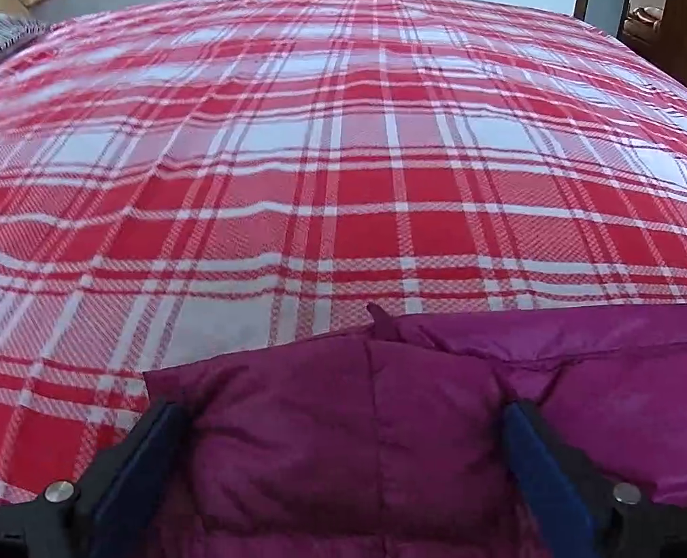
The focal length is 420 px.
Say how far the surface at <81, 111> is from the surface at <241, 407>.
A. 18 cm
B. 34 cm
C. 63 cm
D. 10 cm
B
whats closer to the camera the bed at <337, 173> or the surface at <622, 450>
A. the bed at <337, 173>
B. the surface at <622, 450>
B
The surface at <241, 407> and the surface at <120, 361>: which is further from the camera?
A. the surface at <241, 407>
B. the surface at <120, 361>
B
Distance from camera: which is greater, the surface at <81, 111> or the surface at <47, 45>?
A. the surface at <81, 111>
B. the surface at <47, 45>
B
